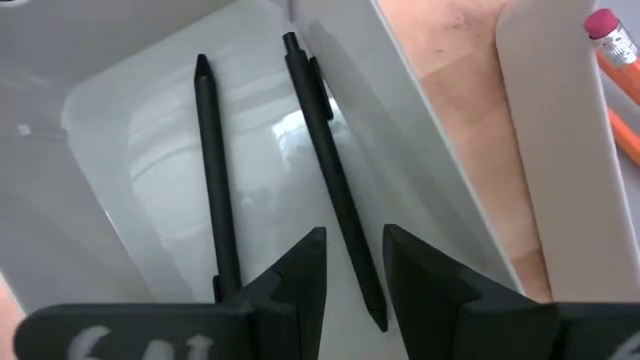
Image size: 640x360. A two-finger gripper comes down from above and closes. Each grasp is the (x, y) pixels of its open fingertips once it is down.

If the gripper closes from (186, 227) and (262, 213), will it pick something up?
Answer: Yes

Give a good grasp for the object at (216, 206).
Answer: [[174, 191], [265, 181]]

